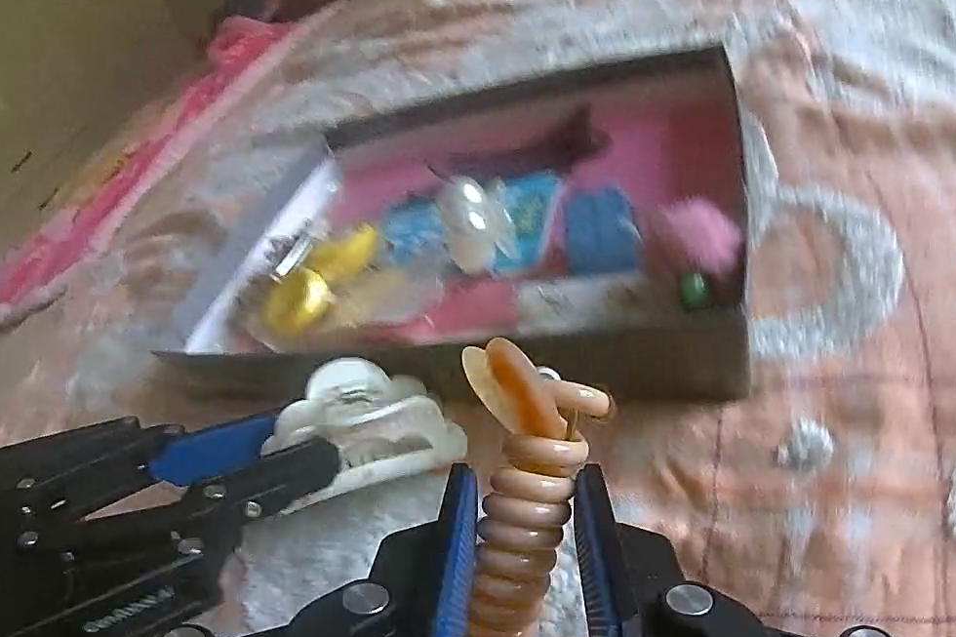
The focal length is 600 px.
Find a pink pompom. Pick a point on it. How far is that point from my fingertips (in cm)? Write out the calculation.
Where the fingertips would meet: pixel (530, 501), depth ≈ 12.9 cm
Pink pompom: pixel (695, 234), depth ≈ 19.4 cm
Ahead = object depth − fingertip depth = 19.4 − 12.9 = 6.5 cm
Right of the fingertips ≈ 5.6 cm
Down from the fingertips ≈ -7.1 cm
Straight-line distance = √(ahead² + right² + down²) = √(6.5² + 5.6² + (-7.1)²) = 11.1 cm
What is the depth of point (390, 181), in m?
0.399
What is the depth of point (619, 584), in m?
0.081
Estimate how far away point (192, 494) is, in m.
0.151
